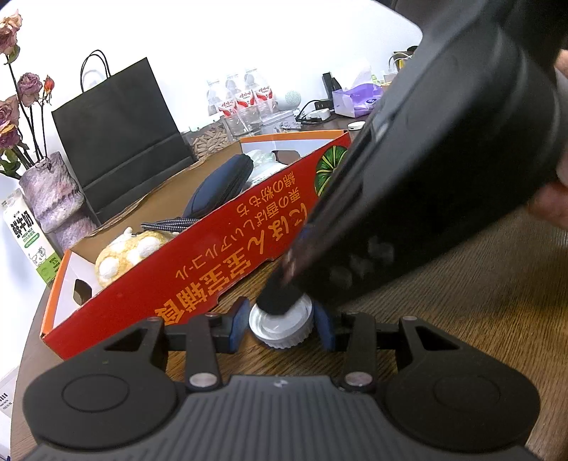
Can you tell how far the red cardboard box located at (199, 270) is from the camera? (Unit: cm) 18.6 cm.
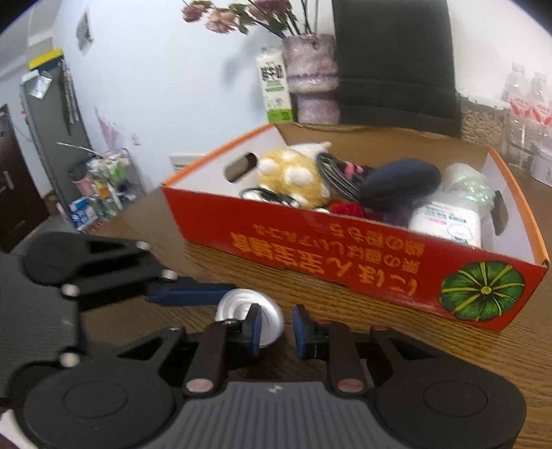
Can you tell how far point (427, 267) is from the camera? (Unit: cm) 13.6 cm.
